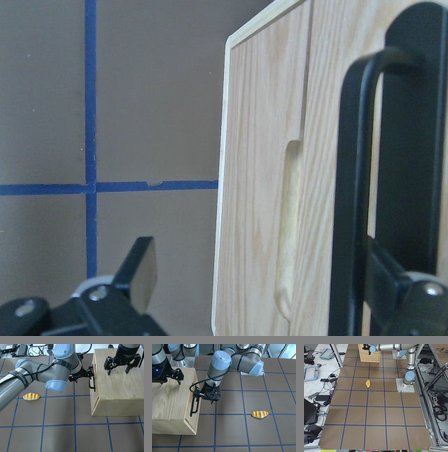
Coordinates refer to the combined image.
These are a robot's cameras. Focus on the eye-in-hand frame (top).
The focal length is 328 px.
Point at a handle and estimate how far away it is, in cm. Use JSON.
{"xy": [350, 211], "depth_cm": 12.7}
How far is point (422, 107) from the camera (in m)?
0.13
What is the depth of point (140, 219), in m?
0.34
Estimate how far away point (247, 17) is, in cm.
36.0
